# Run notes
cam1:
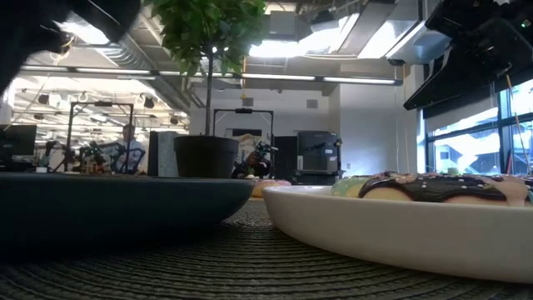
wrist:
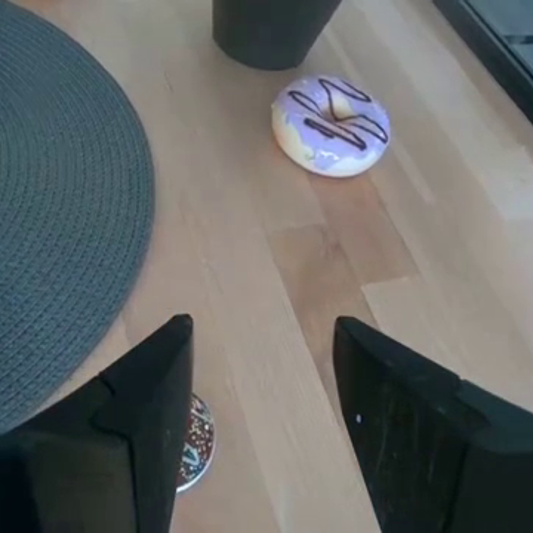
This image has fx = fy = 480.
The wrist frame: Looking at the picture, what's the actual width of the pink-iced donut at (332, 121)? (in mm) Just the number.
81
